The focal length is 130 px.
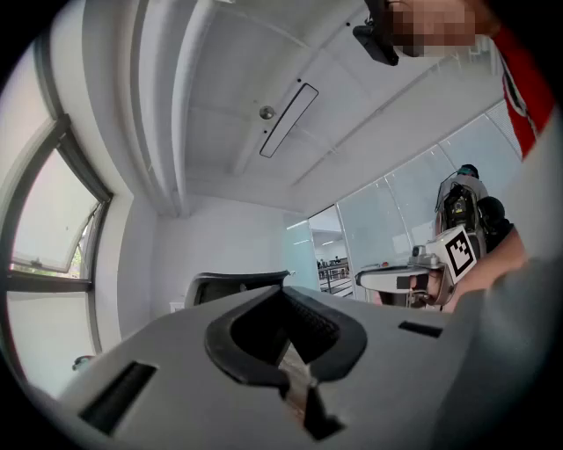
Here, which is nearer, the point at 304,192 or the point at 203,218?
the point at 203,218

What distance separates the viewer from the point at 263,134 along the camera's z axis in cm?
229.2

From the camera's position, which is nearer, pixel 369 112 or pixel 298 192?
pixel 369 112

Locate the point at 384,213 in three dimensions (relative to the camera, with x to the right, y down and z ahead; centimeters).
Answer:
(189.2, -19.9, 205.7)

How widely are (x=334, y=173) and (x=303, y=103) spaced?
6.197 ft

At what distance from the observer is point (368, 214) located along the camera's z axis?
2.315m

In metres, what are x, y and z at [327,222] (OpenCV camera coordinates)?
(1.210, -0.032, 3.324)

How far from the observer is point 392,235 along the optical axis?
1.897 meters

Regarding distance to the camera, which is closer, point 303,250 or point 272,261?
point 272,261

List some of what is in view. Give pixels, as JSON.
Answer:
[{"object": "glass partition", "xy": [413, 203]}]

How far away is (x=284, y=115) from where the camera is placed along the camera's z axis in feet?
5.188

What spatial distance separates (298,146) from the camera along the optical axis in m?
2.775

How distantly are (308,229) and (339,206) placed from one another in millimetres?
1070

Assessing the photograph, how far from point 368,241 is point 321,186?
1723 millimetres

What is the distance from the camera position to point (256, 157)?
9.509 ft

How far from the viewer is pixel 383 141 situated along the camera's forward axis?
2.098 meters

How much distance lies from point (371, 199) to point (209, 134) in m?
3.384

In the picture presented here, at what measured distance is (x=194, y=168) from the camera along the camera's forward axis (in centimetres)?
267.6
